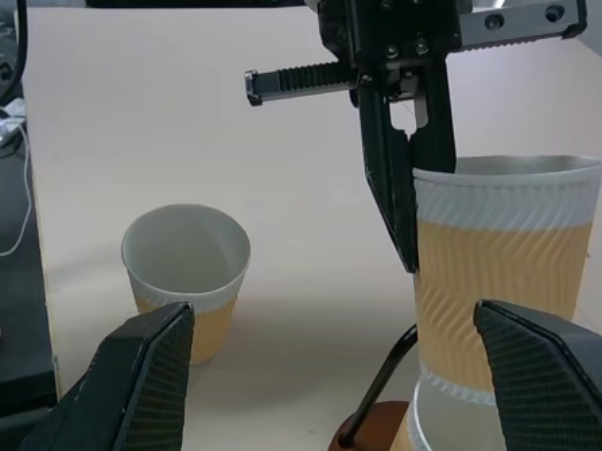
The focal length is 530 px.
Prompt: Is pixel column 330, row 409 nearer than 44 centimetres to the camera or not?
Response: yes

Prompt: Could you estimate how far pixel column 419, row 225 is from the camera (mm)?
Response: I'd estimate 201 millimetres.

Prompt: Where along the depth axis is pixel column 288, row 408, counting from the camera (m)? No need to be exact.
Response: Roughly 0.33 metres.

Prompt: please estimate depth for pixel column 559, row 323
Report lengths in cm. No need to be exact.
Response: Around 8 centimetres.

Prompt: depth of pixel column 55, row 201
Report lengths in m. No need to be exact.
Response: Roughly 0.42 metres.

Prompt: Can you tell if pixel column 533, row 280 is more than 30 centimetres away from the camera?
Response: no

